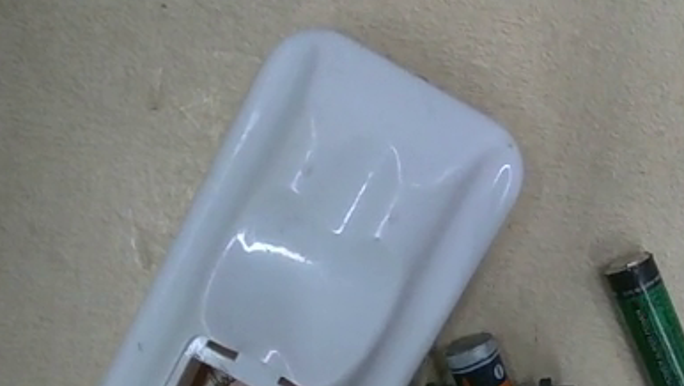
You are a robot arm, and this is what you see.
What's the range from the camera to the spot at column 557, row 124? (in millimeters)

142 millimeters

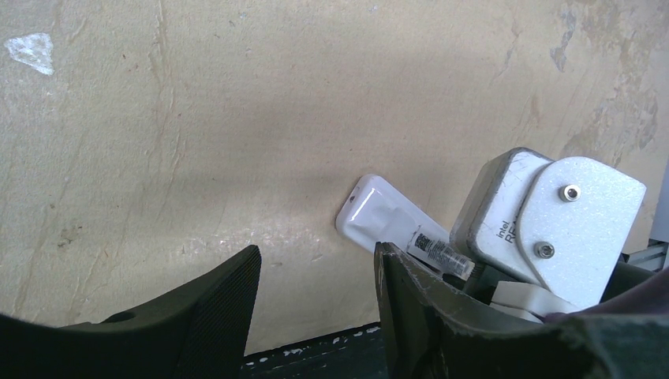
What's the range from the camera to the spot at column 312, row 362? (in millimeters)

255 millimeters

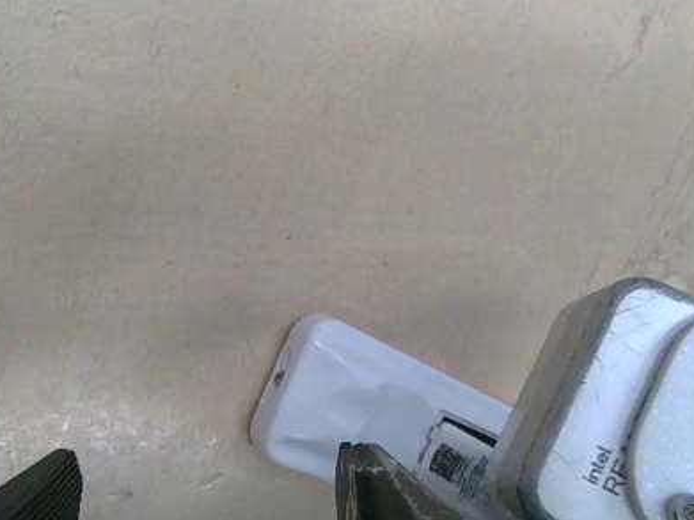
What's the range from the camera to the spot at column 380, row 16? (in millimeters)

254 millimeters

